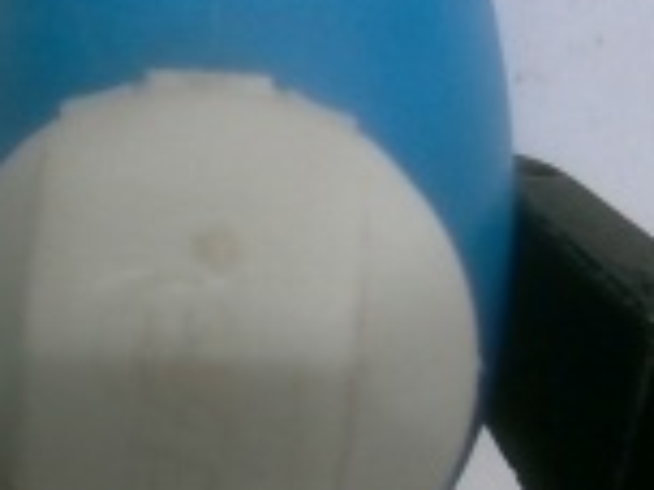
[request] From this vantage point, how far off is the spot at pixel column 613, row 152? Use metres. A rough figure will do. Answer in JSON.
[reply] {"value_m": 0.39}
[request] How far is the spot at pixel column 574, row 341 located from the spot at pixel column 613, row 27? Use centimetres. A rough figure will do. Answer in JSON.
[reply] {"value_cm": 32}
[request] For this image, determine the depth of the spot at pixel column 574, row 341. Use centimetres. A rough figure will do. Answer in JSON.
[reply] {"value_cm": 9}
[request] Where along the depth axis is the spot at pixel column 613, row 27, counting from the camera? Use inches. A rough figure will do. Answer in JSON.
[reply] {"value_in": 15}
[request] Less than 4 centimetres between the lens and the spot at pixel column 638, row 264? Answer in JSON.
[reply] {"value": false}
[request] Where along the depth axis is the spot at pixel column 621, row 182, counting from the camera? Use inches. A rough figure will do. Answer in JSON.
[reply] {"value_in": 16}
